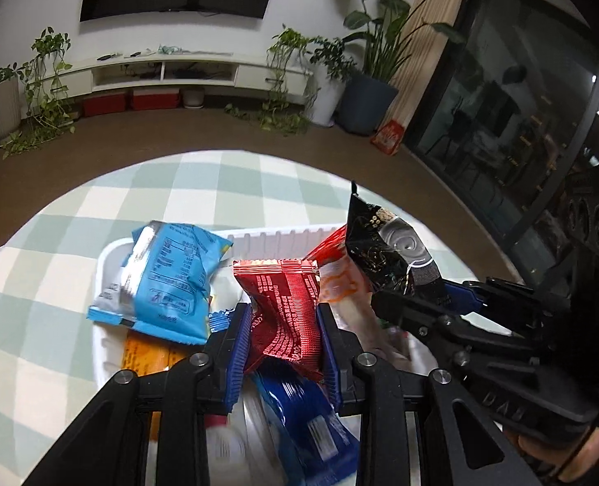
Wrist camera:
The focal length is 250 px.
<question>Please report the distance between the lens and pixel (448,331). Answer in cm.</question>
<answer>11.1</answer>
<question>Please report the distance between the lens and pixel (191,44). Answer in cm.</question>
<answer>132.2</answer>
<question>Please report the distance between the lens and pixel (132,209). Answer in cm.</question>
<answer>24.0</answer>
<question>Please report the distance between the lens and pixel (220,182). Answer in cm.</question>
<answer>31.5</answer>
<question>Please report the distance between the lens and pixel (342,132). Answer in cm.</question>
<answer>214.3</answer>
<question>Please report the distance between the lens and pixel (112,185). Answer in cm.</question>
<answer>25.4</answer>
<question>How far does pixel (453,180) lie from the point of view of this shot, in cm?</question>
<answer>226.9</answer>
